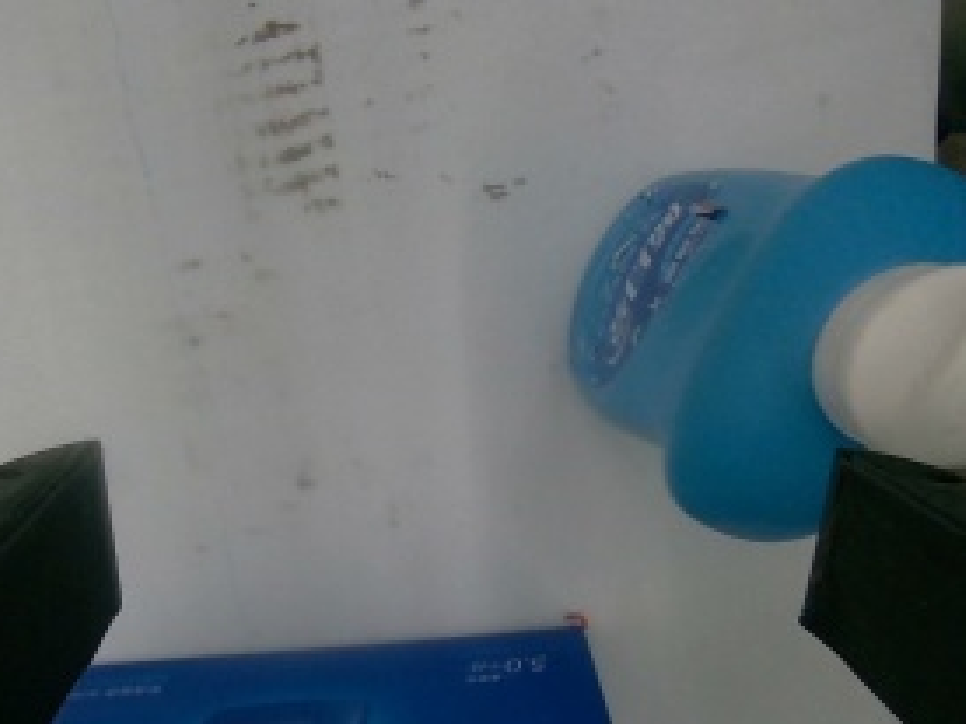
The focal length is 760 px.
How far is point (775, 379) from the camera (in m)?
0.141
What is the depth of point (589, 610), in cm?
33.7
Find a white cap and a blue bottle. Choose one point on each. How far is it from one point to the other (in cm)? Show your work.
White cap: at (950, 341), depth ≈ 11.2 cm
Blue bottle: at (729, 281), depth ≈ 16.1 cm
Difference in the image plane ≈ 2.1 cm
Depth difference = 16.1 - 11.2 = 4.9 cm
Straight-line distance = √(difference in the image plane² + depth difference²) = √(2.1² + 4.9²) = 5.3 cm
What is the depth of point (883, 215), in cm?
13.5
